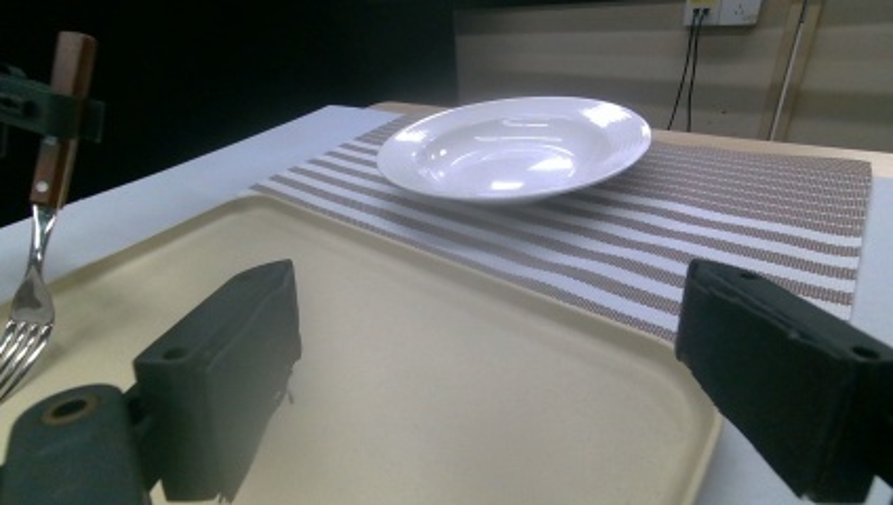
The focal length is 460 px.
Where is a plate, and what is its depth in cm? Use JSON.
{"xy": [519, 150], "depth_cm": 40.6}
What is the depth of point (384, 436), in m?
0.187
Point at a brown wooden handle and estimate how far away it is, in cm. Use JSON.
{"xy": [76, 47], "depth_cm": 25.0}
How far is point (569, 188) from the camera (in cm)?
27.8
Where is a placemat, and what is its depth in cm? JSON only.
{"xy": [597, 247], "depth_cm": 28.1}
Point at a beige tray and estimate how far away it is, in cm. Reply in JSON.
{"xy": [481, 396], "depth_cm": 19.7}
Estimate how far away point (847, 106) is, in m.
1.170
